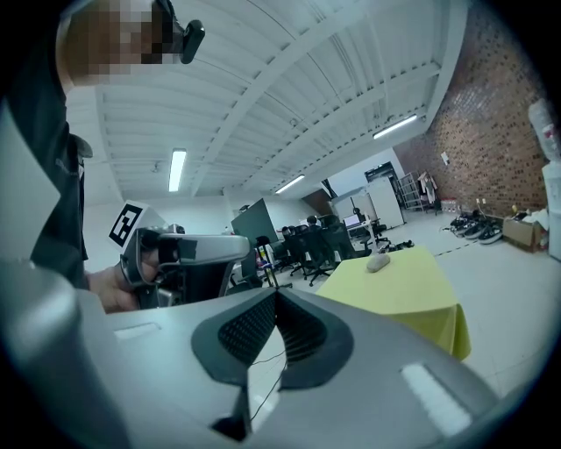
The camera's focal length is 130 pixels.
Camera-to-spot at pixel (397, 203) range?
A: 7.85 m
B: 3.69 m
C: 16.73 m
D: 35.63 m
B
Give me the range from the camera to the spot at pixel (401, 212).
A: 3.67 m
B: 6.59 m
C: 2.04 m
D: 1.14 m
A
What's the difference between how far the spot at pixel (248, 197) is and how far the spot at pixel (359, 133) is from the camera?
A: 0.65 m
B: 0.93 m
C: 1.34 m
C
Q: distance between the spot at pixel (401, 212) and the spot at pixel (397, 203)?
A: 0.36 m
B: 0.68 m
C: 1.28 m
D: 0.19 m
A
